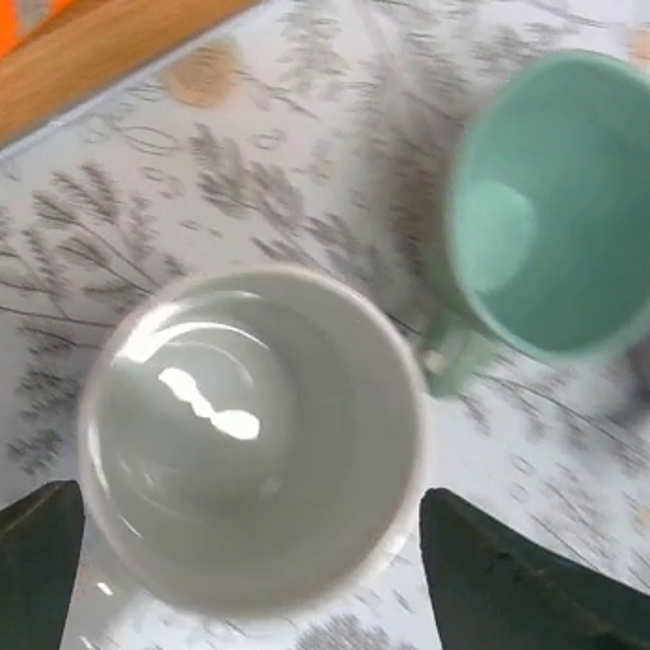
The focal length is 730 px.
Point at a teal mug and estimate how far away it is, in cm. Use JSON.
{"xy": [578, 207], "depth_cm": 26.3}
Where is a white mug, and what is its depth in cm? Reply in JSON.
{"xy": [254, 438], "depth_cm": 26.1}
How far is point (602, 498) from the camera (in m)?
0.302
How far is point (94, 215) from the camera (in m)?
0.248
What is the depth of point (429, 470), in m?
0.283
